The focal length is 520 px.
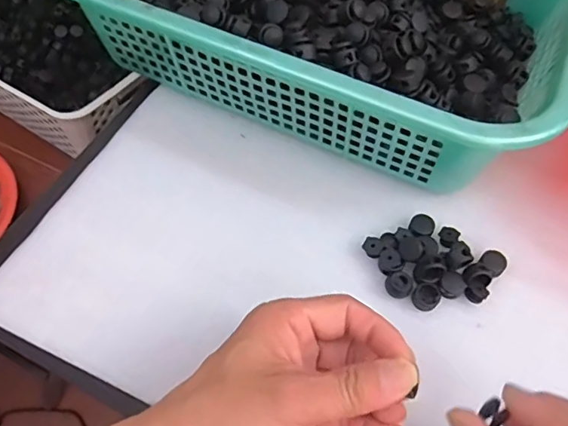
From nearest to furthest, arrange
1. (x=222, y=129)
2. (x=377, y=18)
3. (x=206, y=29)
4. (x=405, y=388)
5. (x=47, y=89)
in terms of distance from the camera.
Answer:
(x=405, y=388) → (x=206, y=29) → (x=377, y=18) → (x=222, y=129) → (x=47, y=89)

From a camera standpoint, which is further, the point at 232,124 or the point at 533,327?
the point at 232,124

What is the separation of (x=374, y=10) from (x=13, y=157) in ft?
1.894

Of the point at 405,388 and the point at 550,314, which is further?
the point at 550,314

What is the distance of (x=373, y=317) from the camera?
10.57 inches

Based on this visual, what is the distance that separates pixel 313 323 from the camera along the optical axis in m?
0.264

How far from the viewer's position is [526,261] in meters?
0.366

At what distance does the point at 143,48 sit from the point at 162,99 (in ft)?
0.136

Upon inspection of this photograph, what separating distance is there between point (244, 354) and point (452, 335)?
6.02 inches

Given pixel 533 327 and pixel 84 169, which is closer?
pixel 533 327

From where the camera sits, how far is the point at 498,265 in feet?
1.152

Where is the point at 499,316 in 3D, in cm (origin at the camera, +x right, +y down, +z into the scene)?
(14.1, 6.8, 34.0)

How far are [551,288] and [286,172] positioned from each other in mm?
204

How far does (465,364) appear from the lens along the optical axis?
1.060 ft

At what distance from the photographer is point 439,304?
1.121 feet

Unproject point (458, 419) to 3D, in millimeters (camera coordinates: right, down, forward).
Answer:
(84, 99, 250)

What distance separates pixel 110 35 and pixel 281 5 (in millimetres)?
137

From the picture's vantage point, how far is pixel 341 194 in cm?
39.1

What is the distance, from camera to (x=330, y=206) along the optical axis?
38.6cm

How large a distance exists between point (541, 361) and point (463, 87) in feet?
0.624

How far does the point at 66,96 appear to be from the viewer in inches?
23.80

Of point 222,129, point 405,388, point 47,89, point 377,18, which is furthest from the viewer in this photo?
point 47,89

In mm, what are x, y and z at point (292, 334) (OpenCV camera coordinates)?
(4, 60, 256)
